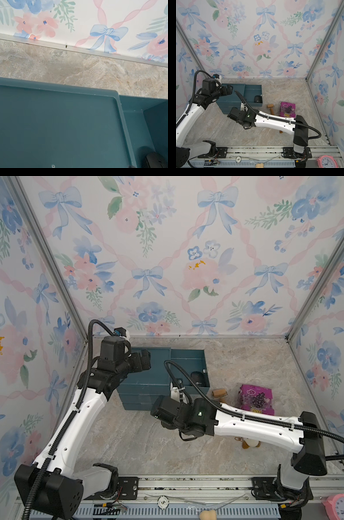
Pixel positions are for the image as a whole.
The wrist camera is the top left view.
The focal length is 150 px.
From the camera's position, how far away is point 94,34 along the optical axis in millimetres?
556

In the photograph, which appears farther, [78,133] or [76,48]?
[76,48]

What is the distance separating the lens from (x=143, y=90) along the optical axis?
0.607 m

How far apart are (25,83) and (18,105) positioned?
2.7 centimetres

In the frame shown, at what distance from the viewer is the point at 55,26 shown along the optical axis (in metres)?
0.490

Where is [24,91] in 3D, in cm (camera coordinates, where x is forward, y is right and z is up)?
(16.2, -7.0, -0.8)

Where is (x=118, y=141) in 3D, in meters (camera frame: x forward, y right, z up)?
(0.192, 0.041, -0.068)

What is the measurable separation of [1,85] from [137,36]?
572 millimetres

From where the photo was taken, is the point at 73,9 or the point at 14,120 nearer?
the point at 14,120

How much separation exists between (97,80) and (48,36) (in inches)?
8.83

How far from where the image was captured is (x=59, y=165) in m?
0.146

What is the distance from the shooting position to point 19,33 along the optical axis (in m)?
0.470

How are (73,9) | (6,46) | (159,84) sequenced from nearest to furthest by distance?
(6,46)
(73,9)
(159,84)

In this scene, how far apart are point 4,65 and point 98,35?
35.0 cm

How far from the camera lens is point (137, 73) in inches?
25.28

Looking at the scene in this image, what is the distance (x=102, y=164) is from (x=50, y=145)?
63 mm

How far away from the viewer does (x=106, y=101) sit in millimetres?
212

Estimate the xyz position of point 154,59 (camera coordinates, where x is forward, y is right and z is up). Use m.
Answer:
(0.766, 0.317, 0.105)

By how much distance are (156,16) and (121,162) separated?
51.4 cm

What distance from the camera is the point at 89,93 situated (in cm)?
20.3

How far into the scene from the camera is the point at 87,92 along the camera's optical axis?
0.202 m

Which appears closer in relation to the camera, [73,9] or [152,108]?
[152,108]

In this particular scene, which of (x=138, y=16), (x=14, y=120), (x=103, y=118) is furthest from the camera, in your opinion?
(x=138, y=16)
